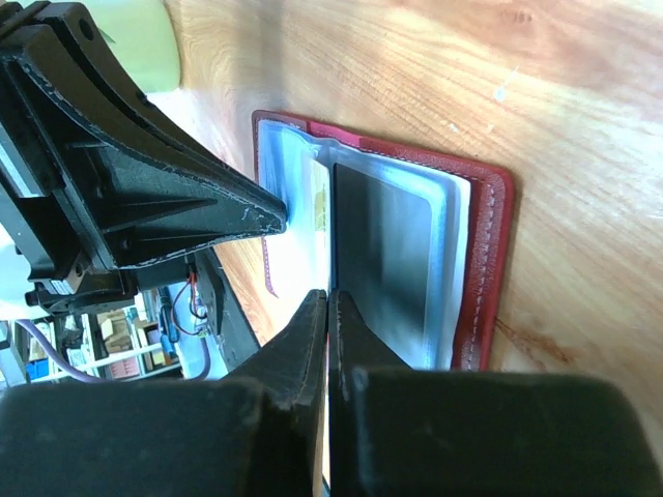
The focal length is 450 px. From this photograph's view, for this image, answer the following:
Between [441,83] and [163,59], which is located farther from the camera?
[163,59]

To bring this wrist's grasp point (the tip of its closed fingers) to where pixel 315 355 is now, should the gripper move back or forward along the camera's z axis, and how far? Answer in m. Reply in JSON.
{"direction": "back", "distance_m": 0.060}

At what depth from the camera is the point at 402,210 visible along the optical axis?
0.131 m

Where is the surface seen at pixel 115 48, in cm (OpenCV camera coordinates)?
(-17.2, -16.0, 34.9)

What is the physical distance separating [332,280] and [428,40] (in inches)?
3.78

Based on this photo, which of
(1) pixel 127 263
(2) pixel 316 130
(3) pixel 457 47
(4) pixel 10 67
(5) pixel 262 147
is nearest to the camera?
(3) pixel 457 47

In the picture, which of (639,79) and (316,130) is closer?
(639,79)

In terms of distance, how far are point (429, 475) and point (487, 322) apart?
94 millimetres

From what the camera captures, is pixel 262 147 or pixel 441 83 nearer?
pixel 441 83

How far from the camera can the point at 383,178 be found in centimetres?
13.6

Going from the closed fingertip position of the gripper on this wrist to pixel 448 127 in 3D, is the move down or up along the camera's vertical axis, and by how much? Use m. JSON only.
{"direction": "up", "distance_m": 0.049}

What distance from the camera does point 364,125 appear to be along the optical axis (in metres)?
0.151

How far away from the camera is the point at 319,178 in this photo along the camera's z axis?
0.171 meters

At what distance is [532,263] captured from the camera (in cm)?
10.2

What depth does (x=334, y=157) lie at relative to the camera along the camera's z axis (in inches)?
6.31

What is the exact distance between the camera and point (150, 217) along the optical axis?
18.8cm

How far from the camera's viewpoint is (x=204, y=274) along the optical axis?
1.391 ft

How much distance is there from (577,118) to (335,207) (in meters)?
0.094

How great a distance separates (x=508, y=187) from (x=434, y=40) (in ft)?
0.144

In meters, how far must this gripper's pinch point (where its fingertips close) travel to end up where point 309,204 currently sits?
0.052

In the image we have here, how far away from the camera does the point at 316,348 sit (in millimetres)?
94

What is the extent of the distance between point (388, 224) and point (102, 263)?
0.132m

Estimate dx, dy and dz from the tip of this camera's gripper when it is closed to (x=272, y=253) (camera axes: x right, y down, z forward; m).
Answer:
(-0.026, -0.015, 0.104)

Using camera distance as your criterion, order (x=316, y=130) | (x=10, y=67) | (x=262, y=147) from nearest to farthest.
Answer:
(x=10, y=67) < (x=316, y=130) < (x=262, y=147)

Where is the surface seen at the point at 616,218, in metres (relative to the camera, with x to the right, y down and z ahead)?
(0.054, -0.006, 0.083)

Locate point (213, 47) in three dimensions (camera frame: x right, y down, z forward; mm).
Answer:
(-76, -131, 285)

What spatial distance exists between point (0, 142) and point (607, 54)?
0.553 feet
